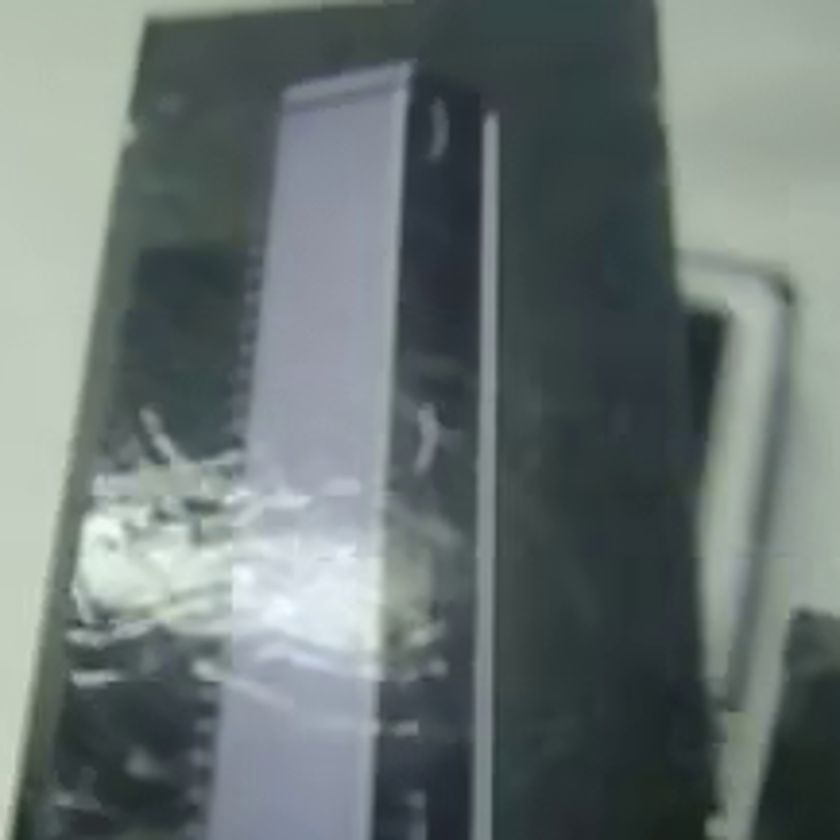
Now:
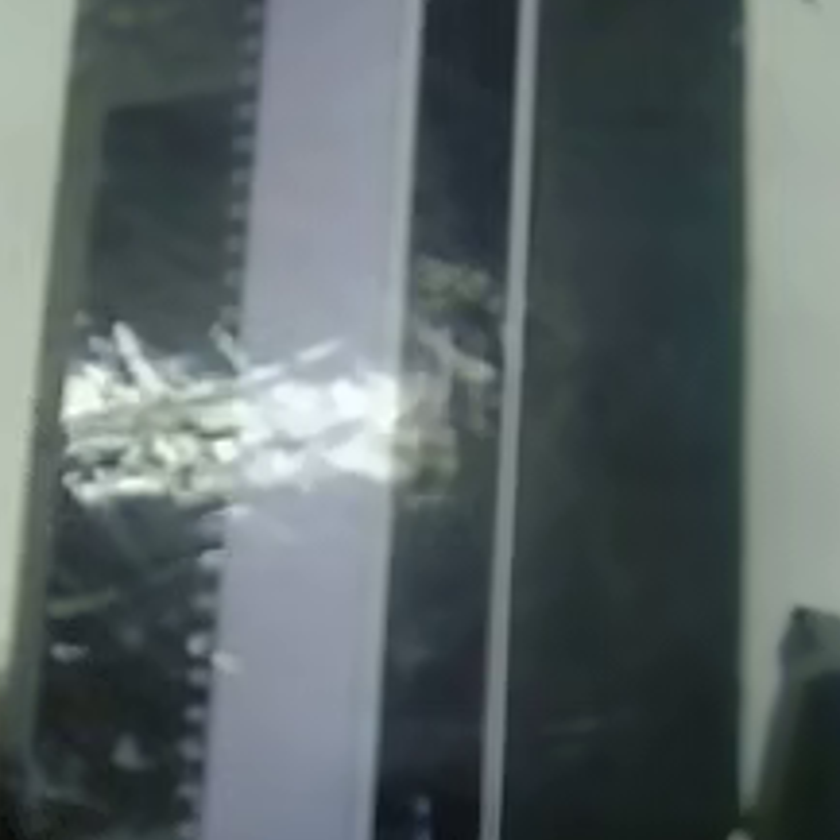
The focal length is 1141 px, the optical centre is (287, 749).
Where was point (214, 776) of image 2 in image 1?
moved
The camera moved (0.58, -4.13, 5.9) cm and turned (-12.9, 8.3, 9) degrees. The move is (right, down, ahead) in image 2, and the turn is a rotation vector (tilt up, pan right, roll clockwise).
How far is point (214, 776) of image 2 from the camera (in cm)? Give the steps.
Same point in image 1: it moved, so can't triangulate
Depth by eye ≈ 9.3 cm
